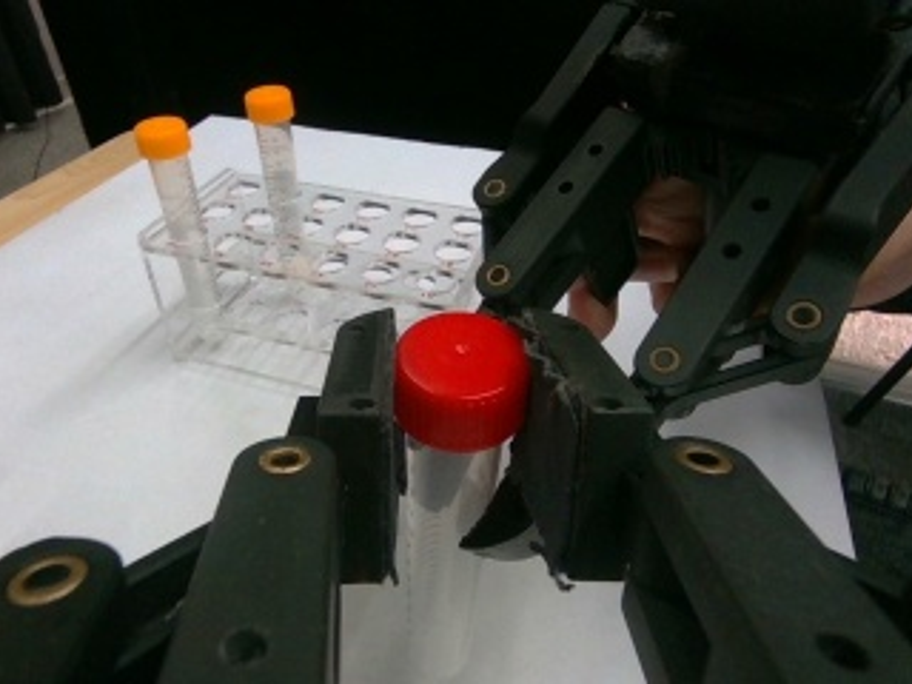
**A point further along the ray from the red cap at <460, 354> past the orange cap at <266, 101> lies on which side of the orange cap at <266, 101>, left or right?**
Left

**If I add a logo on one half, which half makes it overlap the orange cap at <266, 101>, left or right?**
Left

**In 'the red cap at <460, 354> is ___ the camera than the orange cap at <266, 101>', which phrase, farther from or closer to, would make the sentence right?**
Closer to

